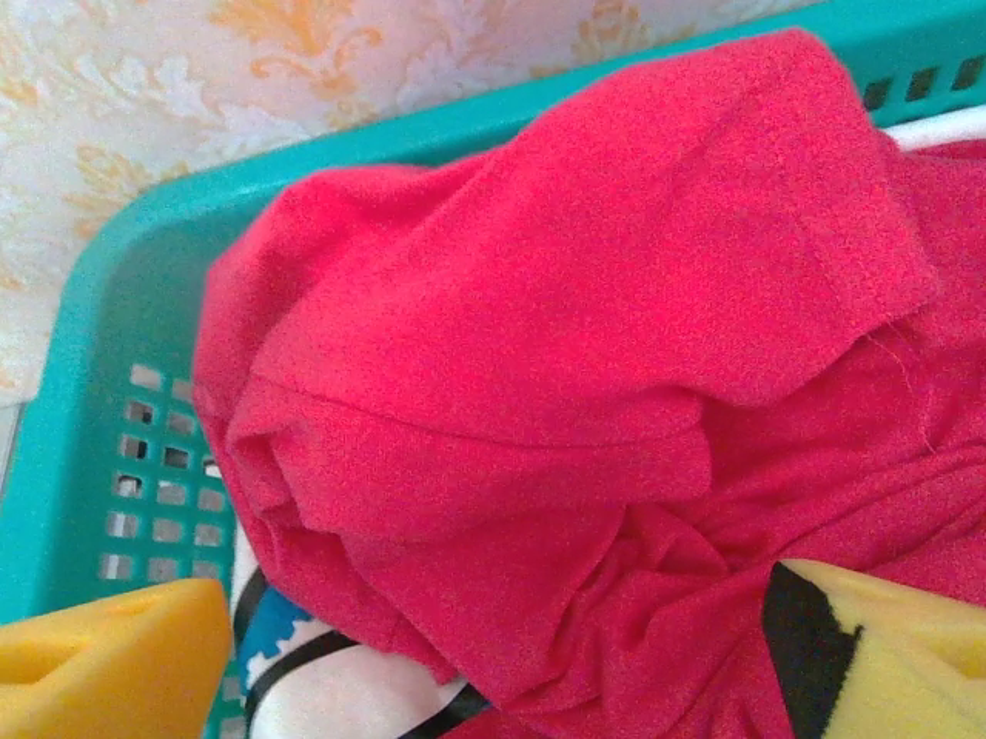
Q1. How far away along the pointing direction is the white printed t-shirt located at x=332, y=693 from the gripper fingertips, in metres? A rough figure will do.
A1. 0.03 metres

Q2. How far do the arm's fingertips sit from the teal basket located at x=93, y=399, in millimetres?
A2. 127 millimetres

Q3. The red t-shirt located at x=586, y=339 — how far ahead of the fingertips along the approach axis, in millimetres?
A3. 43 millimetres

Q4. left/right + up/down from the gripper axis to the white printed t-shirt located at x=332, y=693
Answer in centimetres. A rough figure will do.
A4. left by 4 centimetres, then down by 7 centimetres

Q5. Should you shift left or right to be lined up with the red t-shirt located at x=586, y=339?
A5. right

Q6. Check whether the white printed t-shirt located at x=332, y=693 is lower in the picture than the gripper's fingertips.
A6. yes

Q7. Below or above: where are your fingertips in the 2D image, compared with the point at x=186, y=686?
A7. above

